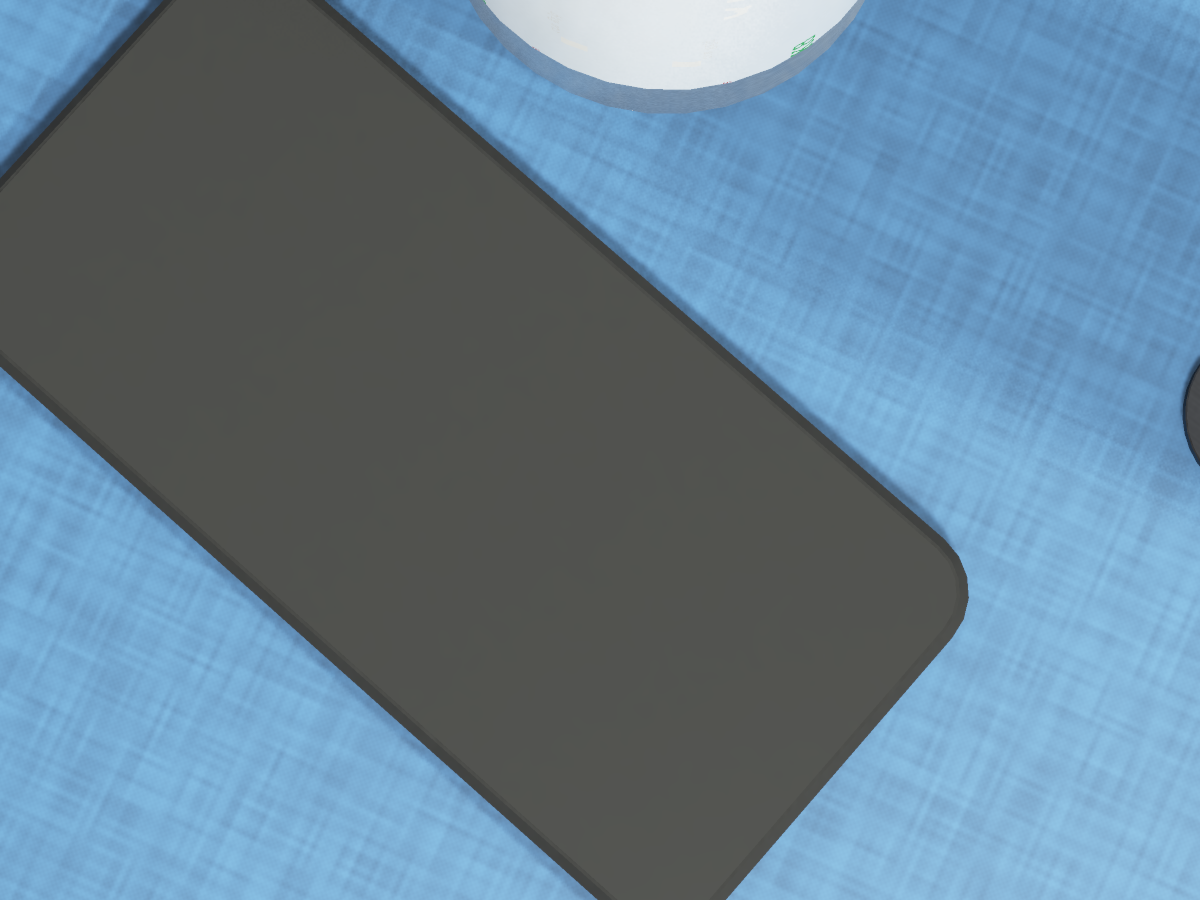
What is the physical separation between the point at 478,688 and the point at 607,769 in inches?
0.85

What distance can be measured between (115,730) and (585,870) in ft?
0.235

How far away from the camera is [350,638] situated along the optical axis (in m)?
0.329

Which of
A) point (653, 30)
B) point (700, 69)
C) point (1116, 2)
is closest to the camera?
point (653, 30)

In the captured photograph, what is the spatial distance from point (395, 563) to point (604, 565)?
0.098 feet

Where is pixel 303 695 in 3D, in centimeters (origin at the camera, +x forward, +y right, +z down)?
(33.6, -4.3, 3.6)

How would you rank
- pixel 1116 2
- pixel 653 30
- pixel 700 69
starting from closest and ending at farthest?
pixel 653 30, pixel 700 69, pixel 1116 2

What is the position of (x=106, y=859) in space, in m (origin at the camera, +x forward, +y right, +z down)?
(0.334, -0.072, 0.059)

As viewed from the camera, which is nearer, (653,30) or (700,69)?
(653,30)

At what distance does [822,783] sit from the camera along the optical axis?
1.077ft

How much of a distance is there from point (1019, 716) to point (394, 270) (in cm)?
11.2

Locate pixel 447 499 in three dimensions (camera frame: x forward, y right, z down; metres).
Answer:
(0.331, -0.022, 0.007)

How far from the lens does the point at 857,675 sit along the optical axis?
1.077 ft

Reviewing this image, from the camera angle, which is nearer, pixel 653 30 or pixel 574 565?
pixel 653 30

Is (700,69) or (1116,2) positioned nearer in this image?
(700,69)

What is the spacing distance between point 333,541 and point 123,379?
3.8 cm

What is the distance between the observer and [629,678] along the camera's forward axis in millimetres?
328

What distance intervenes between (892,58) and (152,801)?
15.5 cm

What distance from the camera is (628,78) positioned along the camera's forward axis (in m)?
0.325

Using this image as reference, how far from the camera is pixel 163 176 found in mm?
335

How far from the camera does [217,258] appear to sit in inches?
13.15

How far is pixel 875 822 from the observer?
0.335 meters

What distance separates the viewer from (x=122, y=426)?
1.088ft
